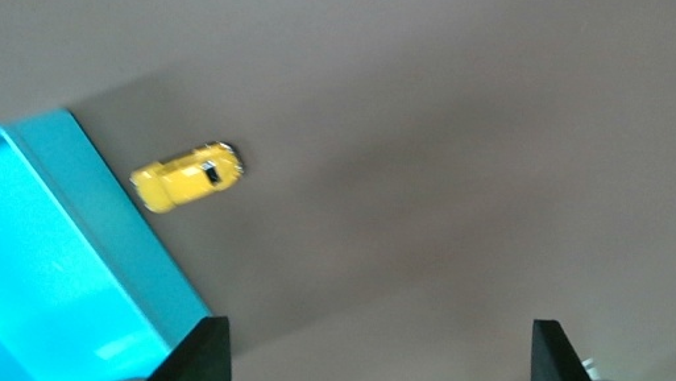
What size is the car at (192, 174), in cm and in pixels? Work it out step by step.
Physical span ~ 10.5 cm
Edge pixels: (139, 195), (238, 156)
Apparent span = sqrt((238 - 139)**2 + (195 - 156)**2) = 106 px
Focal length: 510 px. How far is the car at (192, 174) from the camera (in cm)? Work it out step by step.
Depth = focal length * physical span / apparent span = 510 * 10.5 / 106 = 50.5 cm
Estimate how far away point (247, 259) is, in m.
0.57
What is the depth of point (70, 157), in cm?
46.7
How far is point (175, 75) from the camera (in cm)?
50.3
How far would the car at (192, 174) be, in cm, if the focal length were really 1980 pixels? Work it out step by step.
Depth = focal length * physical span / apparent span = 1980 * 10.5 / 106 = 196.1 cm
